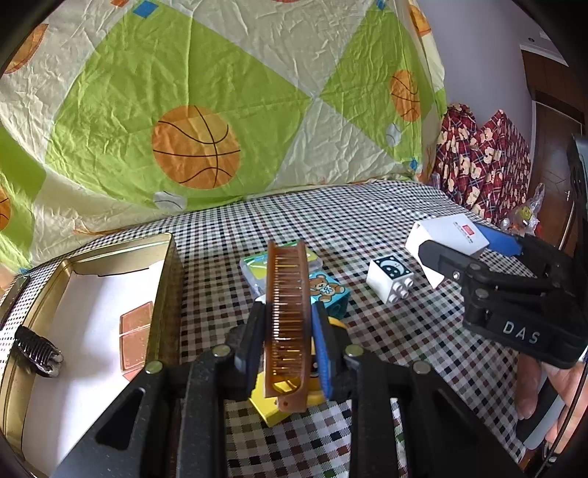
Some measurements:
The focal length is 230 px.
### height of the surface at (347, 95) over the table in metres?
0.224 meters

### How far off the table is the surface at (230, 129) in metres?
0.151 meters

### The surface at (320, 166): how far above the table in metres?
0.058 meters

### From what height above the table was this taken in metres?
0.161 meters

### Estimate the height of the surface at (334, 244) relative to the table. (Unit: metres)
0.000 meters

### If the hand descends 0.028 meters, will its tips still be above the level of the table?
yes

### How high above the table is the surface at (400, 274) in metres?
0.030 meters

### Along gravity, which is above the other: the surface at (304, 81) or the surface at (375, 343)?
the surface at (304, 81)

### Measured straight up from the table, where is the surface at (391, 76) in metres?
0.305 meters

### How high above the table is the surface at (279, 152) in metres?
0.096 meters

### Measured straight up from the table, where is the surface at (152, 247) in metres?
0.037 meters

